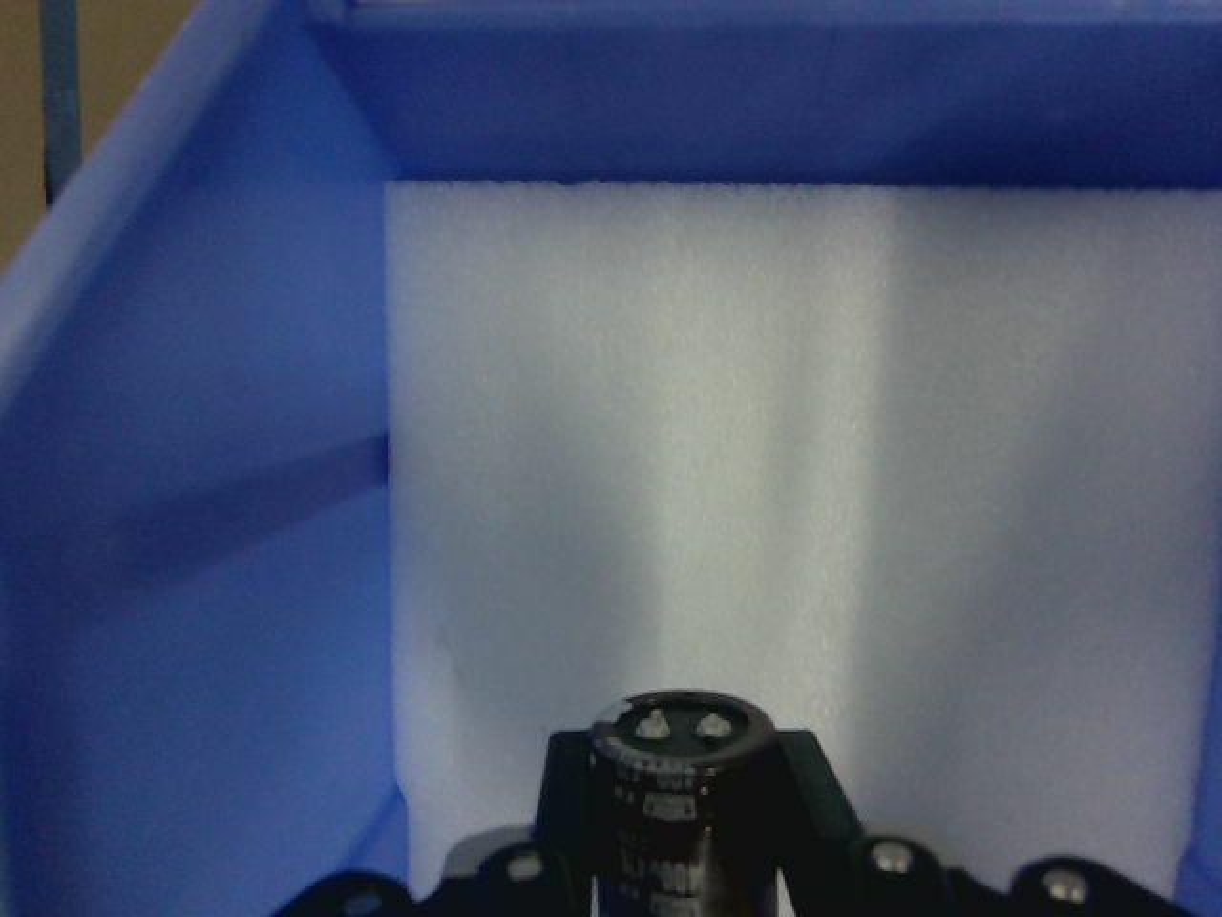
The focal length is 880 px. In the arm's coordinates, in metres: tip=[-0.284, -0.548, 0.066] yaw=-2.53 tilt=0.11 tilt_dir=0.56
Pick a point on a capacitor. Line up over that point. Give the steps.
Capacitor: pixel (680, 759)
Where the gripper would land: (682, 784)
Error right in the image ≈ 0.000 m
Error up in the image ≈ 0.018 m
Image right, in the arm's axes = (cos(yaw), sin(yaw)) = (cos(-2.53), sin(-2.53)) = (-0.819, -0.574)
Image up, in the arm's axes = (-sin(yaw), cos(yaw)) = (0.574, -0.819)
Move = error right × image right + error up × image up = 0.000 × (-0.819, -0.574) + 0.018 × (0.574, -0.819) = (0.010, -0.015) m
New position = tip + move = (-0.284, -0.548) + (0.010, -0.015) = (-0.274, -0.563) m
Distance to move = √(0.010² + (-0.015)²) = 0.018 m
Lined up before moving (within 0.02 m)? 0.018 < 0.02, so yes
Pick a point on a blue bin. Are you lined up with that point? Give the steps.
Blue bin: pixel (197, 539)
Where the gripper would land: (682, 784)
Error right in the image ≈ -0.073 m
Error up in the image ≈ 0.050 m
Image right, in the arm's axes = (cos(yaw), sin(yaw)) = (cos(-2.53), sin(-2.53)) = (-0.819, -0.574)
Image up, in the arm's axes = (-sin(yaw), cos(yaw)) = (0.574, -0.819)
Move = error right × image right + error up × image up = -0.073 × (-0.819, -0.574) + 0.050 × (0.574, -0.819) = (0.088, 0.001) m
New position = tip + move = (-0.284, -0.548) + (0.088, 0.001) = (-0.196, -0.547) m
Distance to move = √(0.088² + 0.001²) = 0.088 m
Lined up (within 0.02 m)? 0.088 ≥ 0.02, so no
